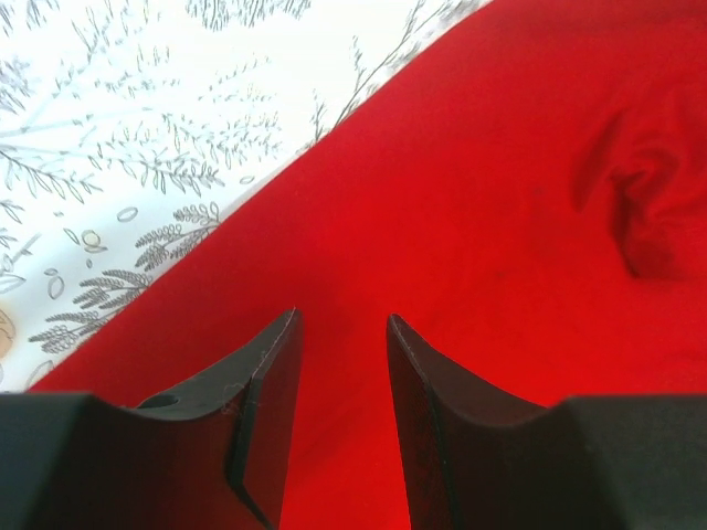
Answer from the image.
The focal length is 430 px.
Question: camera to the surface at column 43, row 190 distance pls
Answer: About 6.2 in

Question: How far into the scene is the surface at column 403, row 263, counting from the camera?
Answer: About 7.4 in

Question: Which is the far one, the surface at column 518, row 299 or the surface at column 380, row 41?
Answer: The surface at column 518, row 299

Question: From the surface at column 455, row 152, how far is the surface at column 498, row 218?
Answer: About 1.4 in

Question: Please tell me the depth of the surface at column 455, row 152 as seen from the camera.
Answer: About 7.2 in

Question: How far is the surface at column 498, row 218 from where the picture was taken?
Answer: About 7.5 in

